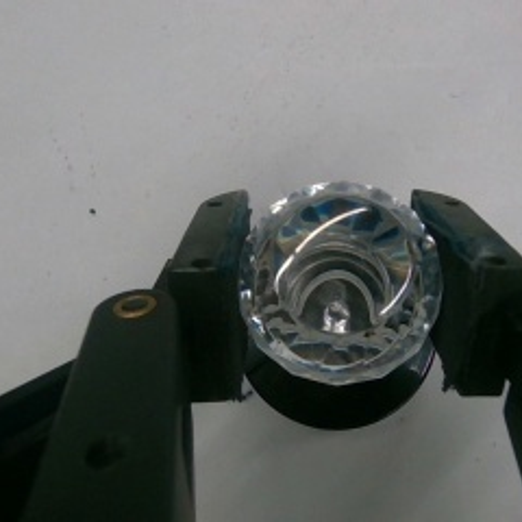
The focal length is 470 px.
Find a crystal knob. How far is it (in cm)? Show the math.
Position in the image: (340, 277)
Endpoints: (340, 183), (340, 383)
Size in pixels = 383 − 183 = 200 px
True size ≈ 3.9 cm
Distance from the camera = focal length × true size / size in pixels = 470 × 3.9 / 200 = 9.2 cm
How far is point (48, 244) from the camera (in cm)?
15.8
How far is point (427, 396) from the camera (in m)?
0.14
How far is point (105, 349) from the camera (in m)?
0.07
